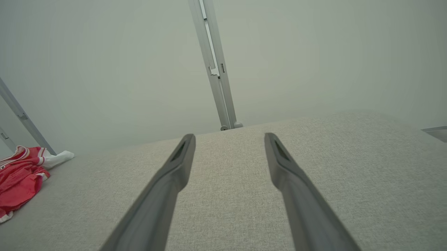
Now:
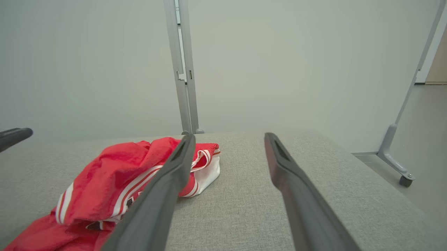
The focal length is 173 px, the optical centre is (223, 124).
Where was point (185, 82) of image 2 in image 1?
[218, 76]
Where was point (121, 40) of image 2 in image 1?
[153, 46]
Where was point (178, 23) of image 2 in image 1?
[205, 18]
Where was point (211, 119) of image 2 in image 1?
[248, 111]
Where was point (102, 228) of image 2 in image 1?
hidden
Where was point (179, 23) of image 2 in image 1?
[205, 17]
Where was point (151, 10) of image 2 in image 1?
[175, 10]
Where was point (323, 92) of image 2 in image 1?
[377, 63]
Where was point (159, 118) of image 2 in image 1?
[197, 116]
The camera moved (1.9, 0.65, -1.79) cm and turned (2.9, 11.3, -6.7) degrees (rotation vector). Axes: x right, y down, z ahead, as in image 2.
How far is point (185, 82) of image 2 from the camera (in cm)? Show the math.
Match in image 1: (218, 76)
Lens distortion: small
Corrected for the turn = (218, 76) rotated by (-2.9, -11.3, 6.7) degrees = (189, 82)
Disparity in x = 189 - 185 = 4 px, too small to triangulate
Estimated depth ≈ 71.7 cm
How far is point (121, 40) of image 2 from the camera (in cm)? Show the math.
Match in image 1: (153, 46)
Lens distortion: small
Corrected for the turn = (153, 46) rotated by (-2.9, -11.3, 6.7) degrees = (122, 39)
Disparity in x = 122 - 121 = 1 px, too small to triangulate
Estimated depth ≈ 62.9 cm
